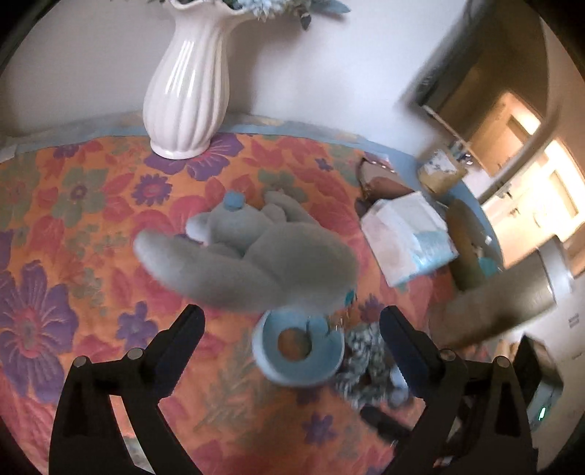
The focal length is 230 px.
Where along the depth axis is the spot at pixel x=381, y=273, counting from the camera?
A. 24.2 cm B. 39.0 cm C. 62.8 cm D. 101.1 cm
A
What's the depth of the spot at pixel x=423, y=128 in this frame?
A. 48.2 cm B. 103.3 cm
A
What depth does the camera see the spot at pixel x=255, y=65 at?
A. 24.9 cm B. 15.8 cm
A
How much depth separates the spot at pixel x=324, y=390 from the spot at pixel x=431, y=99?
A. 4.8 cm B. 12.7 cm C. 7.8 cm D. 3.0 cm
B
